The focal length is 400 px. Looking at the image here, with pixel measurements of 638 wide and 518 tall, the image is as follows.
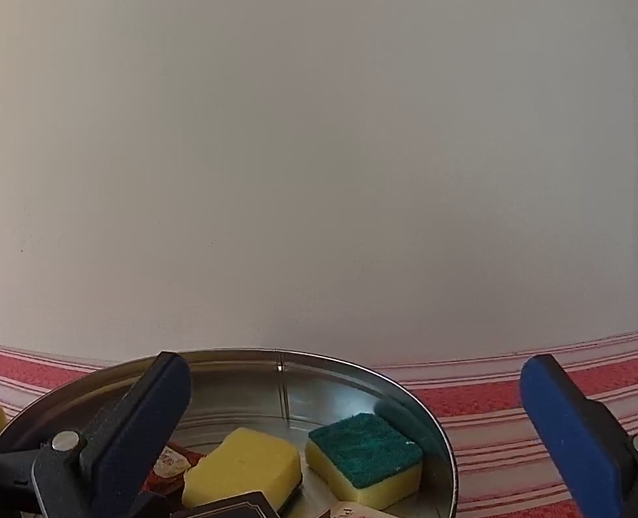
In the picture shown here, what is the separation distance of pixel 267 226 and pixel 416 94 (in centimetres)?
17.7

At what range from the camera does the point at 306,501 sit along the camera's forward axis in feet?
0.664

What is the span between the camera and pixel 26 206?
0.364 m

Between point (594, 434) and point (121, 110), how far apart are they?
411 millimetres

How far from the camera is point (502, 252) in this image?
35.3 cm

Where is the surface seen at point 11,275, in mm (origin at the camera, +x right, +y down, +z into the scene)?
(-372, 24, 383)

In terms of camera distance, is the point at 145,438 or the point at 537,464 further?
the point at 537,464

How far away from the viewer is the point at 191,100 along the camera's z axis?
334 mm

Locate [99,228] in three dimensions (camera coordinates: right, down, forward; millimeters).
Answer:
(-222, -28, 365)

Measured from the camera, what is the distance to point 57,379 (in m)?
0.342

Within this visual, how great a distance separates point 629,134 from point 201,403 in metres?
0.481

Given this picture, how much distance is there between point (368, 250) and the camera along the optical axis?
35.8 cm

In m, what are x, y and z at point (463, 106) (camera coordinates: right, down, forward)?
(0.127, -0.136, 0.326)

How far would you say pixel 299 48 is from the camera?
1.050 ft

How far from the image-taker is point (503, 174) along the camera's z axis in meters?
0.337

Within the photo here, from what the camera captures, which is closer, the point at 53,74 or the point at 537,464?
the point at 537,464

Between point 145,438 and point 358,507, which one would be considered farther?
point 358,507

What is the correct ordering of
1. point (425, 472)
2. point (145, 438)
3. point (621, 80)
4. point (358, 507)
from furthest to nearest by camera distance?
point (621, 80), point (425, 472), point (358, 507), point (145, 438)

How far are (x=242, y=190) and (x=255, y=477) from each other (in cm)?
24.0

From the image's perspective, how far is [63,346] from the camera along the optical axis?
0.397m

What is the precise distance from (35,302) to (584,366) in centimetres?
59.1

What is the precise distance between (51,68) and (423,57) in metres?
0.385

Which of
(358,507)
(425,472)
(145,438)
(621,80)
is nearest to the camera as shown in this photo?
(145,438)
